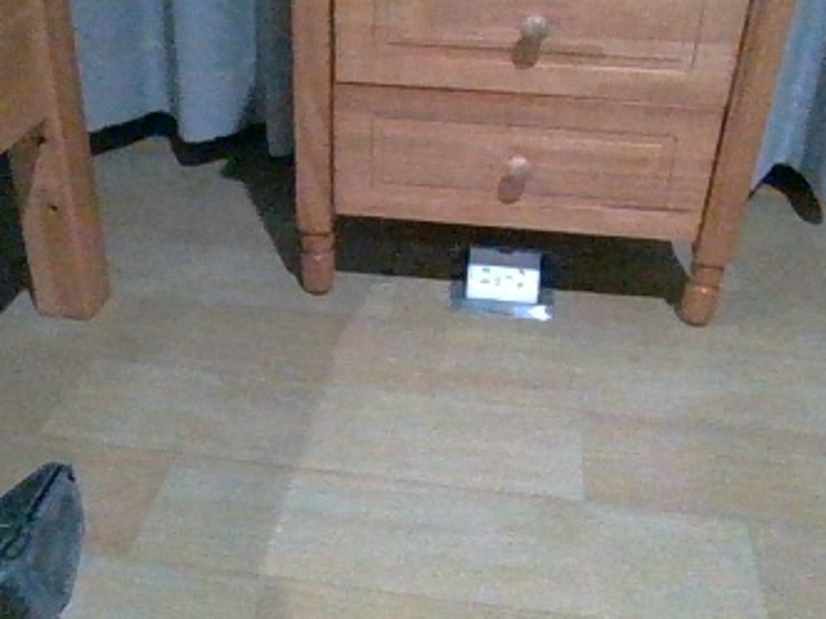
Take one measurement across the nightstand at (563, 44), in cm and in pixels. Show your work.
True span ~ 43.5 cm
Endpoints: (295, 22), (781, 63)
Span in pixels = sqrt((781 - 295)**2 + (63 - 22)**2) = 488 px
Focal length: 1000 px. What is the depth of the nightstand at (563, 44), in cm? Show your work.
Distance from the camera = focal length * true span / span in pixels = 1000 * 43.5 / 488 = 89.1 cm
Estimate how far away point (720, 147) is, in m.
0.916
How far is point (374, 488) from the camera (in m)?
0.837
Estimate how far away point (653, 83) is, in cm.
89.7
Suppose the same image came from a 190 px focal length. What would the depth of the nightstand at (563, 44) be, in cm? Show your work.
Distance from the camera = focal length * true span / span in pixels = 190 * 43.5 / 488 = 16.9 cm
